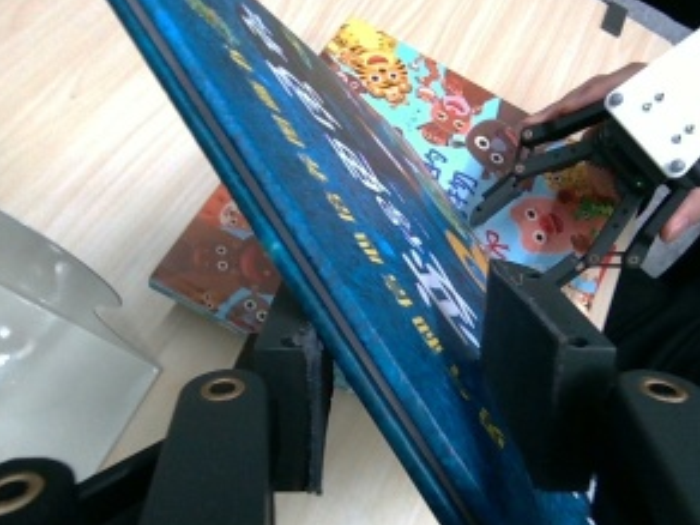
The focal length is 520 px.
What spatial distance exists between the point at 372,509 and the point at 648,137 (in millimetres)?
255

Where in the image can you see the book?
(360, 233)

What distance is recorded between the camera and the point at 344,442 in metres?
0.32

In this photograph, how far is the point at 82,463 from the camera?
0.29 meters

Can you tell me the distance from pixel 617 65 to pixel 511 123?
190 millimetres

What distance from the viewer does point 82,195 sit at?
346 millimetres

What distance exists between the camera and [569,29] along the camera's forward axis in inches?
20.09

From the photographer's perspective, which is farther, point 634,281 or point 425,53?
point 634,281

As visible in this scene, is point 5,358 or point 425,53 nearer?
point 5,358

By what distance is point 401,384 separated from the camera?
0.07m

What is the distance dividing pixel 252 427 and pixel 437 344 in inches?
1.76

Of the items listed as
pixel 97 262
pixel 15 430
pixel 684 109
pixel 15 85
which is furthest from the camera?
pixel 15 85

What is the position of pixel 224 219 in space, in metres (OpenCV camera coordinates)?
(-0.077, -0.026, 0.323)

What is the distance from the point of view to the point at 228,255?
314 mm

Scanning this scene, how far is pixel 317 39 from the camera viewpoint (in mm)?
438

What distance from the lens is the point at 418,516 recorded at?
1.025 feet

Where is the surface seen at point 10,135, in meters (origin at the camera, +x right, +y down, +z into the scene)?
(-0.225, -0.085, 0.351)

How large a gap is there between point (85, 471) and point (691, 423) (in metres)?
0.31
